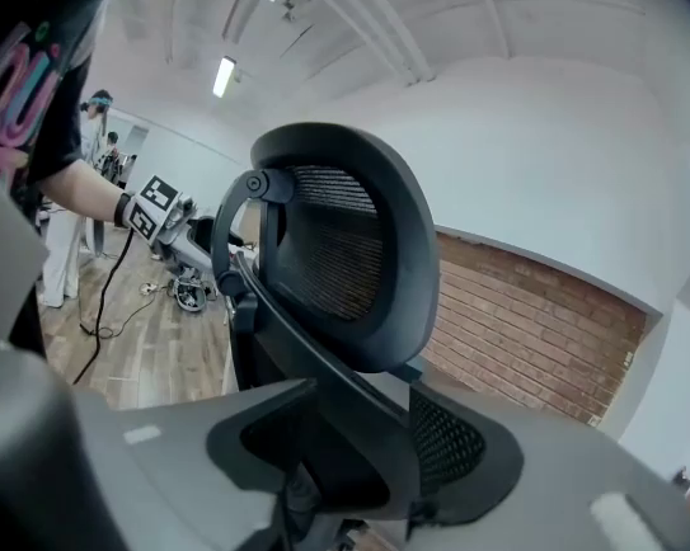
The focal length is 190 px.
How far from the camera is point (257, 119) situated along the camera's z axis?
2746 millimetres

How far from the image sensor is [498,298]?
0.69 meters

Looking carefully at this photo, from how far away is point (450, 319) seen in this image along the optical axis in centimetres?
83.0

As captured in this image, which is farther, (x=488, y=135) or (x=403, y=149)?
(x=403, y=149)

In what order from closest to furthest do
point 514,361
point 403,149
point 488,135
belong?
point 514,361
point 488,135
point 403,149

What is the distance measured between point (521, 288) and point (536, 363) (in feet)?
1.07

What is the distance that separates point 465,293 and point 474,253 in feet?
0.67

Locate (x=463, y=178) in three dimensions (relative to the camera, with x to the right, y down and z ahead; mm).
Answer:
(575, -494, 804)

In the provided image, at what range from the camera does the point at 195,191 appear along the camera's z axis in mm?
2671

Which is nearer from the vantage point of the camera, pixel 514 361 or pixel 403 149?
pixel 514 361

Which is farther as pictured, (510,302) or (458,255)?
(458,255)

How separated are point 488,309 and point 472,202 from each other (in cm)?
50.1

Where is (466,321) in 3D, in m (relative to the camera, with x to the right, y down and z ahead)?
(0.561, 0.211, 0.771)

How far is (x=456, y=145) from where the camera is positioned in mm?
845

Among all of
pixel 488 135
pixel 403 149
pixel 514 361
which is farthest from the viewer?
pixel 403 149

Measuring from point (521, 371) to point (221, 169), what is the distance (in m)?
4.24

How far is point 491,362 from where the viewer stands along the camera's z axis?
25.59 inches

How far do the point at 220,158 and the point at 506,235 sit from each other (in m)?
3.92

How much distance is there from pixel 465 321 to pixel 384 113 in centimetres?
162.2

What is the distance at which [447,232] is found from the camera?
855 mm

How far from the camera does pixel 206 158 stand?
8.512 ft

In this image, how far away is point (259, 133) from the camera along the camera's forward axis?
2949 mm

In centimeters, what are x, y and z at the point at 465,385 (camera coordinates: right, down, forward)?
(54.1, 49.8, 69.5)
